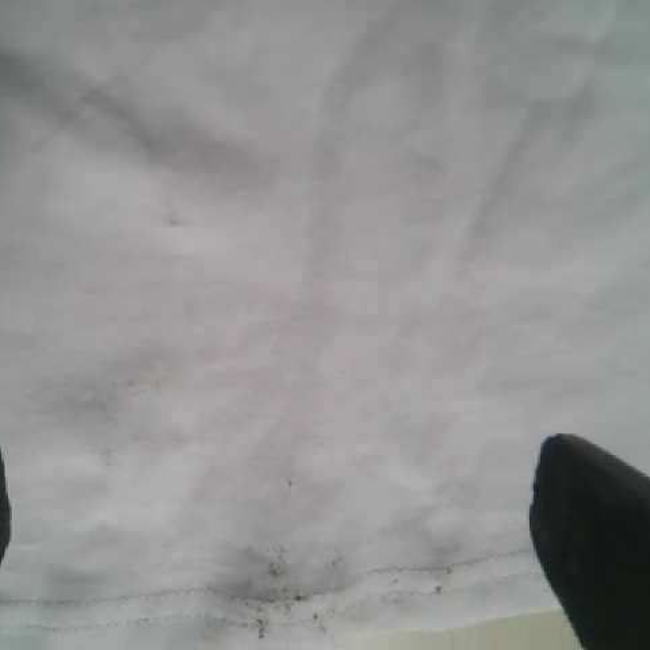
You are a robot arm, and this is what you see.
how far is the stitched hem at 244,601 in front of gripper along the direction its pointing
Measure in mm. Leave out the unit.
39
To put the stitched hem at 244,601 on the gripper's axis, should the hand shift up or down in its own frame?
down
